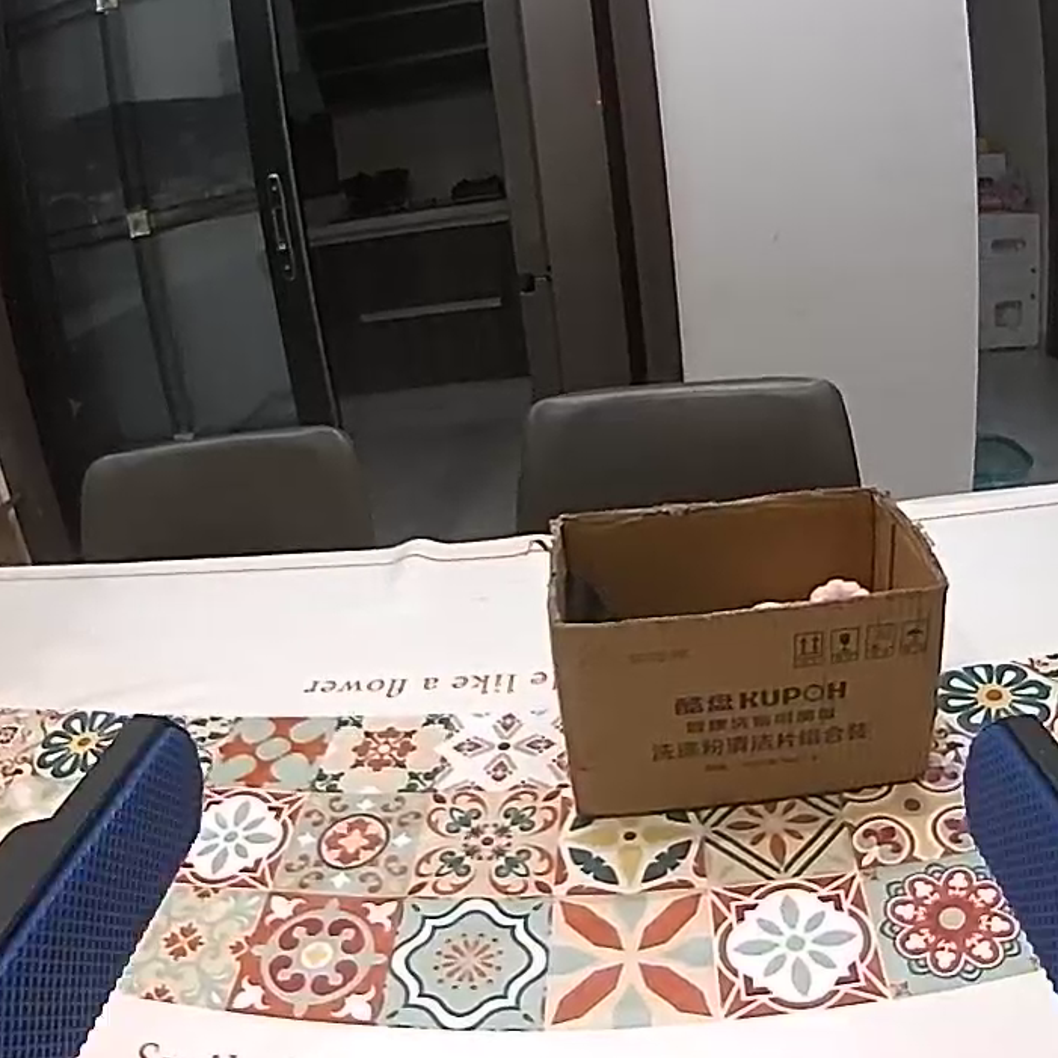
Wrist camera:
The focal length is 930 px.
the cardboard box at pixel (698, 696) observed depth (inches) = 20.7
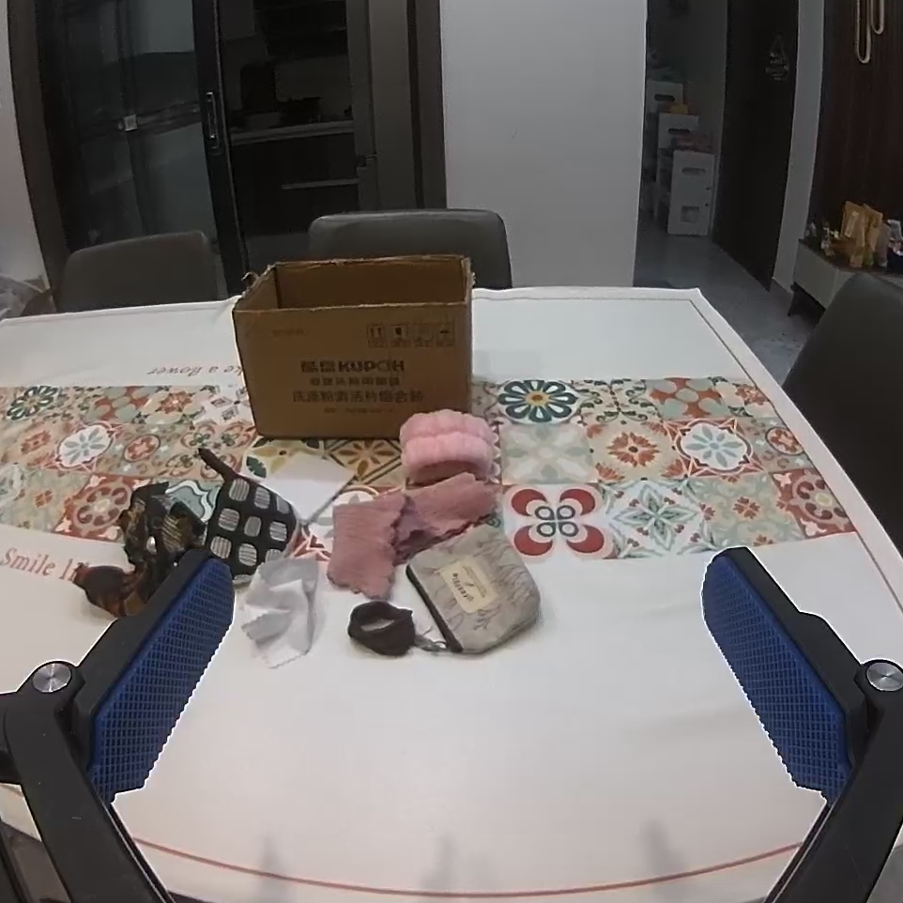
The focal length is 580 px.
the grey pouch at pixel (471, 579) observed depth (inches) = 16.6
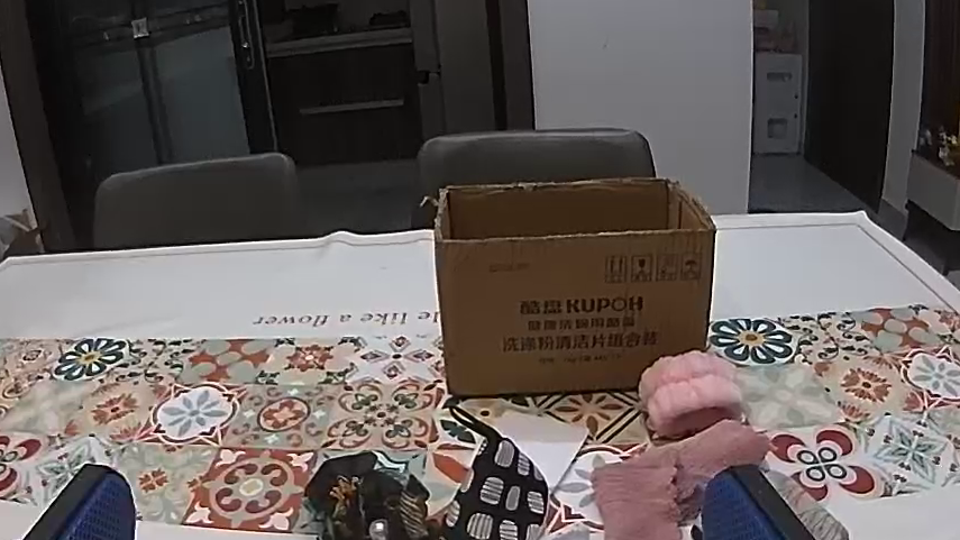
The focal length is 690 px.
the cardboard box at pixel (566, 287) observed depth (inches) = 21.6
